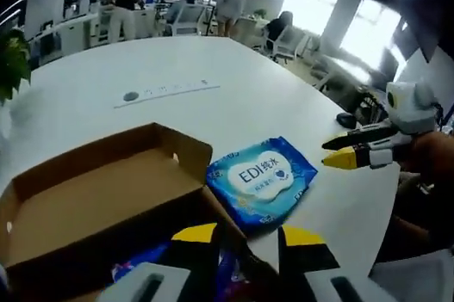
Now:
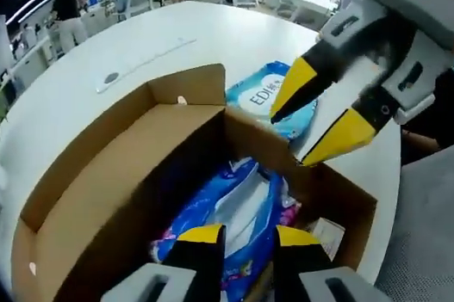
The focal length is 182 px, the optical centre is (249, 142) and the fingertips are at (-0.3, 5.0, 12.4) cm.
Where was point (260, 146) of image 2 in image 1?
[223, 232]
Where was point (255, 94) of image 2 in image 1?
[246, 169]
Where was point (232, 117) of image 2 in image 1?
[206, 198]
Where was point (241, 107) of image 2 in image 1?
[228, 180]
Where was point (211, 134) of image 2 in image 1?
[185, 205]
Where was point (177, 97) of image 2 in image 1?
[173, 153]
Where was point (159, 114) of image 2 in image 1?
[153, 163]
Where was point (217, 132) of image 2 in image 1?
[191, 204]
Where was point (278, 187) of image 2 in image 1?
[231, 264]
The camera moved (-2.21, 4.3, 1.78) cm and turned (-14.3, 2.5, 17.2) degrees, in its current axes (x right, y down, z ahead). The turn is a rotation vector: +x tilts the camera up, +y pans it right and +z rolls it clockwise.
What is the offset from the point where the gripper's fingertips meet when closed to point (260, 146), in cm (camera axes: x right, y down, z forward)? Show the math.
Match in image 1: (223, 232)
Lens distortion: too large to triangulate
Estimated depth ≈ 15.2 cm
Right of the camera = (x - centre x) · depth / focal length = (260 - 249) · 15.2 / 182 = 0.9 cm
Down from the camera = (y - centre y) · depth / focal length = (146 - 142) · 15.2 / 182 = 0.3 cm
From the fingertips = (right, down, depth) - fingertips = (0.9, 0.3, 15.2) - (-0.3, 5.0, 12.4) = (1.2, -4.7, 2.8) cm
Would the fingertips close on that exact spot? no
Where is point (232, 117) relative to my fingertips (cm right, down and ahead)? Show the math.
Match in image 1: (206, 198)
Lens distortion: too large to triangulate
Estimated depth ≈ 14.9 cm
Right of the camera = (x - centre x) · depth / focal length = (232 - 249) · 14.9 / 182 = -1.4 cm
Down from the camera = (y - centre y) · depth / focal length = (117 - 142) · 14.9 / 182 = -2.0 cm
From the fingertips = (right, down, depth) - fingertips = (-1.4, -2.0, 14.9) - (-0.3, 5.0, 12.4) = (-1.1, -7.0, 2.5) cm
Would the fingertips close on that exact spot? no
